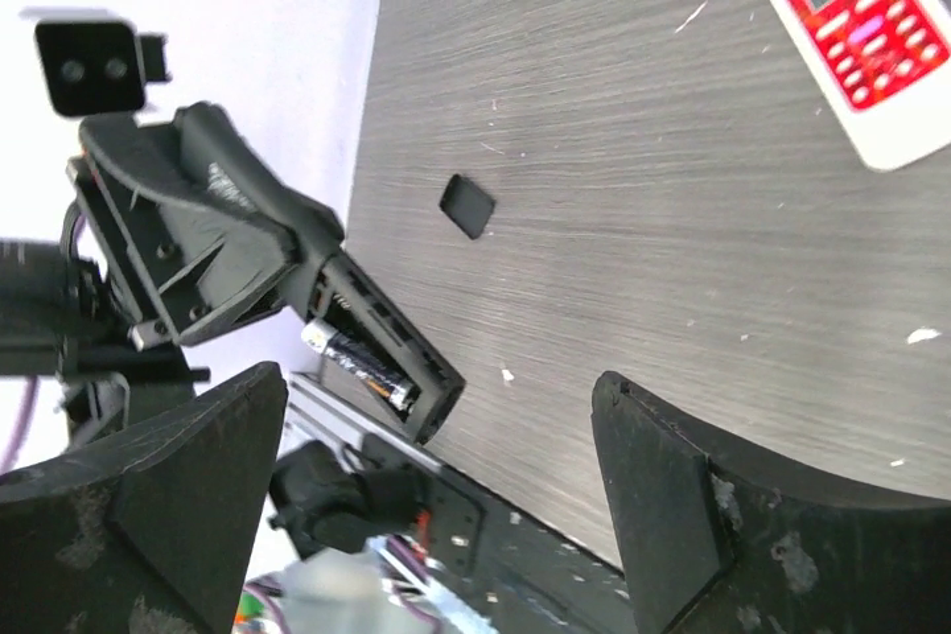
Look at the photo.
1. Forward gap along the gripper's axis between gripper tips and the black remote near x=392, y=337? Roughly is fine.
3 cm ahead.
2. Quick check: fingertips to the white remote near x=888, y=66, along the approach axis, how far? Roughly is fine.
It's 19 cm.
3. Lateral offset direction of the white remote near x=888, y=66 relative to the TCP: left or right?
I'm going with right.
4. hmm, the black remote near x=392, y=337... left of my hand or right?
Easy: left.
